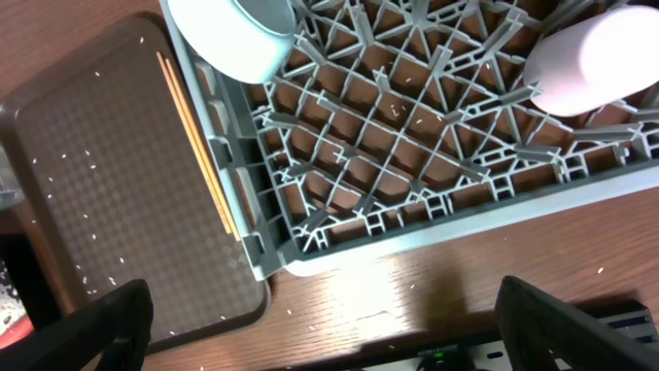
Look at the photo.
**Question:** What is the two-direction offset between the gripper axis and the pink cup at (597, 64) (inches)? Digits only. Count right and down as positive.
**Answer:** [7.2, -2.0]

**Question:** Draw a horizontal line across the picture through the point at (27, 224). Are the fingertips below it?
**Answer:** yes

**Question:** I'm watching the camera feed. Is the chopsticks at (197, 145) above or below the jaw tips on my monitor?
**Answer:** above

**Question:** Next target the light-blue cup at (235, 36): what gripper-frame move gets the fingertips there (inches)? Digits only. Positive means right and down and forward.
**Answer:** [-3.0, -2.7, 8.8]

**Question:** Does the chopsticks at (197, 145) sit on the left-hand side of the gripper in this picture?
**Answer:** yes

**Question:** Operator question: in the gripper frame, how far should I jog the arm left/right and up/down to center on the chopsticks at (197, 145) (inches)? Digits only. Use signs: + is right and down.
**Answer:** [-6.3, 2.2]

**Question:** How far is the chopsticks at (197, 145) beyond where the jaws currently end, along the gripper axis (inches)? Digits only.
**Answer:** 12.6

